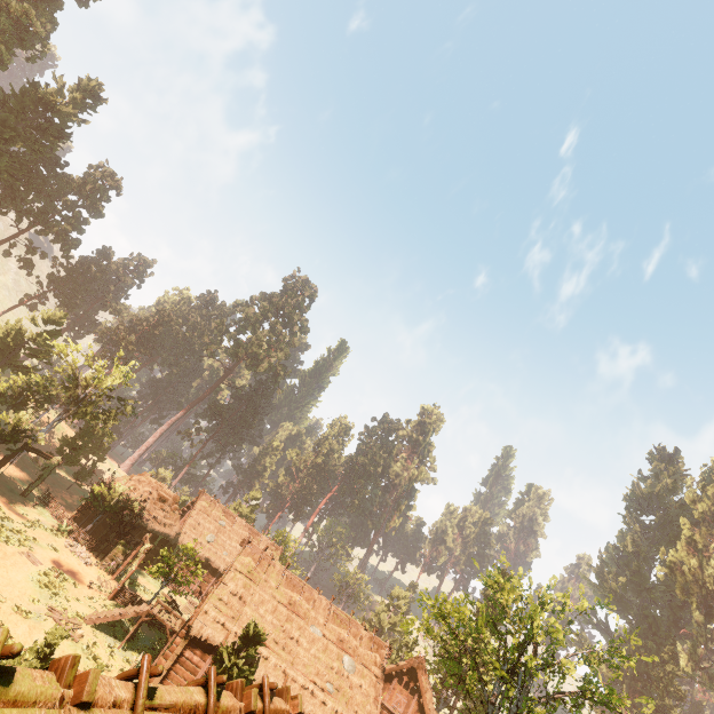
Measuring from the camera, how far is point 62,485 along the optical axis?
136 feet

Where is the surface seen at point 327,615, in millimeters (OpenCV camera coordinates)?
(-2016, 17559, 24740)

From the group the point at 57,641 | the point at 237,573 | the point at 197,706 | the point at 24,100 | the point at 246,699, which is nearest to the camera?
the point at 197,706

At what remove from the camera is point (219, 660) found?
18.7 meters

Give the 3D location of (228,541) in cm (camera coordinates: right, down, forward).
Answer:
(-1439, 2060, 4061)

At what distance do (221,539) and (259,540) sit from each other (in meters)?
5.37

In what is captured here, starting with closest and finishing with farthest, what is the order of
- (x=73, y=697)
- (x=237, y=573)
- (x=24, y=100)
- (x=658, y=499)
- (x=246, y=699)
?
(x=73, y=697), (x=246, y=699), (x=237, y=573), (x=24, y=100), (x=658, y=499)

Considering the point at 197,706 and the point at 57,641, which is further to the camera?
the point at 57,641

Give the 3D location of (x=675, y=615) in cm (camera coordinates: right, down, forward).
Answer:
(5736, 4653, 6544)

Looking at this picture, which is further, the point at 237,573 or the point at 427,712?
the point at 427,712

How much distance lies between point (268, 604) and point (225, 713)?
62.2 feet

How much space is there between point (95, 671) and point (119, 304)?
3042 inches

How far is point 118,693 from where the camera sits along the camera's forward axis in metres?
5.15

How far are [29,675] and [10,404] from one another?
44.7m

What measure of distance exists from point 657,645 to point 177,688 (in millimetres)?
86359

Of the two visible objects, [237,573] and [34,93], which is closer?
[237,573]

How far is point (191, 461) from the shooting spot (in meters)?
68.6

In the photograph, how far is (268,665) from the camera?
20466 millimetres

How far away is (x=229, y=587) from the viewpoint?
22.5 m

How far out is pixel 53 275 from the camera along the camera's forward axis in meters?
59.2

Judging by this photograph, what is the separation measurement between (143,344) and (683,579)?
101 metres

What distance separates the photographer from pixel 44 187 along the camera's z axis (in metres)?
52.4

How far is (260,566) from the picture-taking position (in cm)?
2492
